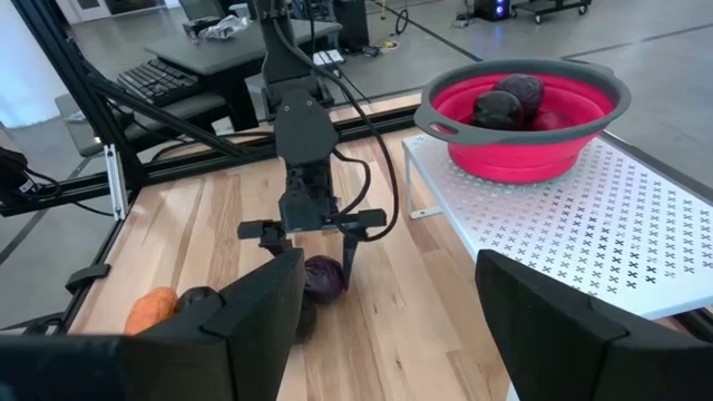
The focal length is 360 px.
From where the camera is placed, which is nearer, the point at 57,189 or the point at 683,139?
the point at 57,189

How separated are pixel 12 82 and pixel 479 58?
4.446 metres

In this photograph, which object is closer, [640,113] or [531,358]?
[531,358]

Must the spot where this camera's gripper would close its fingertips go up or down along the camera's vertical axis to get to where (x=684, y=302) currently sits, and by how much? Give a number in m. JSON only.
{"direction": "down", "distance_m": 0.055}

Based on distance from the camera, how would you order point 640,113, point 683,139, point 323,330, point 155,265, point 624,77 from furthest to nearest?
point 624,77, point 640,113, point 683,139, point 155,265, point 323,330

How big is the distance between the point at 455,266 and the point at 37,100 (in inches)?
181.45

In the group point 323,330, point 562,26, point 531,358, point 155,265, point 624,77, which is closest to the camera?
point 531,358

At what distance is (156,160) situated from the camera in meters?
0.827

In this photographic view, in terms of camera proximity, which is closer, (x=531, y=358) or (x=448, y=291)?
(x=531, y=358)

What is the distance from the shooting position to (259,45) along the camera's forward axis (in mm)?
1020

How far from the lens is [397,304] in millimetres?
451

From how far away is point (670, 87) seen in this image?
2508mm

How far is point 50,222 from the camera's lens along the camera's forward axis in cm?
220.9

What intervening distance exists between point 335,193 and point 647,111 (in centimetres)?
257.2

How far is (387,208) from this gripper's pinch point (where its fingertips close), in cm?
49.3

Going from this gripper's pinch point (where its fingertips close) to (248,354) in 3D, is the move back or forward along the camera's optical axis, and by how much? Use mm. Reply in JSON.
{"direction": "back", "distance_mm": 42}

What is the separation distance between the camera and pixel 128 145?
72.5cm

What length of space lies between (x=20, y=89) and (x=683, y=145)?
5307 mm

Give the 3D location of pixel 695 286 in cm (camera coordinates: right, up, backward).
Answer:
(25.0, -6.4, -26.5)

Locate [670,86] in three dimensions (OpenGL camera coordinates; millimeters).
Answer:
(2204, 809, -2522)

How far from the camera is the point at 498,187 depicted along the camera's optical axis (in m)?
0.384

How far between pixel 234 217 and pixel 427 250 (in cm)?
34.5

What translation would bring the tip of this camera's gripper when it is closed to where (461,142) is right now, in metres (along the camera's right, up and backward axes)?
(0.083, 0.072, -0.217)

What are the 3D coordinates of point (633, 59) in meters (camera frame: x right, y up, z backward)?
(2.279, 1.170, -2.955)

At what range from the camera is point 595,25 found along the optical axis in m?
3.732

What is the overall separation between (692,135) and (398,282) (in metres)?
2.469

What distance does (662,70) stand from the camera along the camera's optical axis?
8.923 ft
